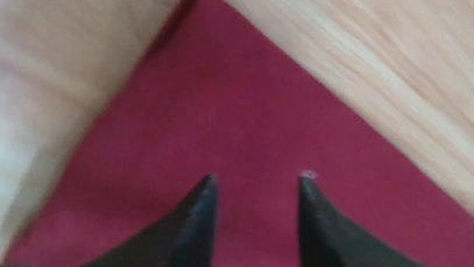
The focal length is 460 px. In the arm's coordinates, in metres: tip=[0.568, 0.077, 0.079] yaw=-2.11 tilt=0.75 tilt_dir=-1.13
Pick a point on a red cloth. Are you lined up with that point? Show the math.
Red cloth: at (213, 102)
Spot straight below the gripper: (203, 149)
Offset right in the picture ≈ 0.004 m
Offset up in the picture ≈ 0.020 m
Picture right, in the arm's axes = (cos(yaw), sin(yaw)) = (cos(-2.11), sin(-2.11)) = (-0.513, -0.858)
Picture up, in the arm's axes = (-sin(yaw), cos(yaw)) = (0.858, -0.513)
Move = offset right × picture right + offset up × picture up = 0.004 × (-0.513, -0.858) + 0.020 × (0.858, -0.513) = (0.015, -0.014) m
Target = tip + move = (0.568, 0.077) + (0.015, -0.014) = (0.583, 0.063) m
Distance to move = √(0.015² + (-0.014)²) = 0.021 m
Lined up (within 0.02 m)? 0.021 ≥ 0.02, so no
